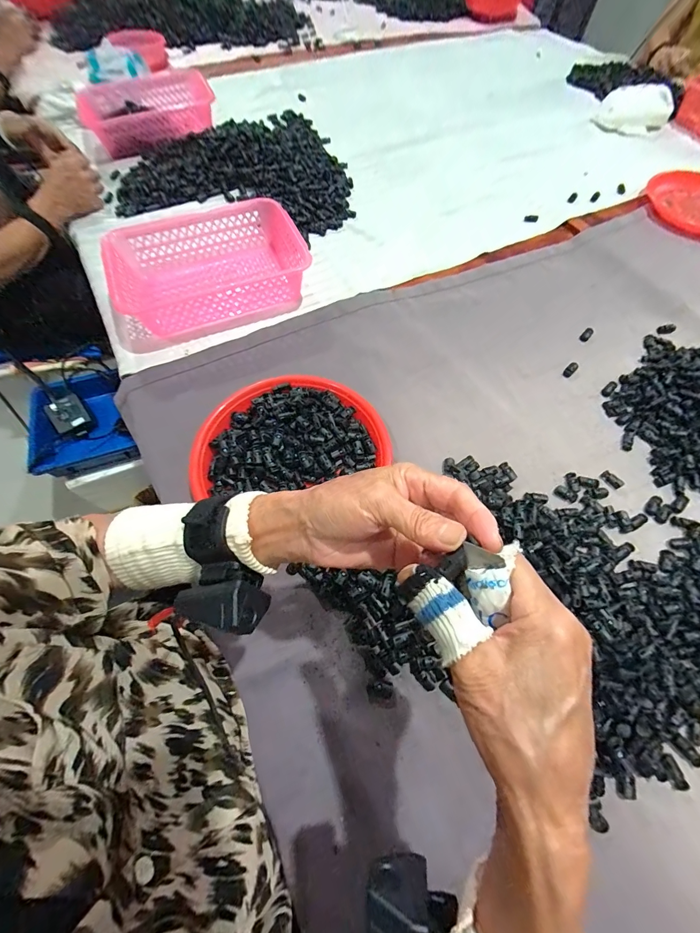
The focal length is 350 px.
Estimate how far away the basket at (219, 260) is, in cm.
62.0
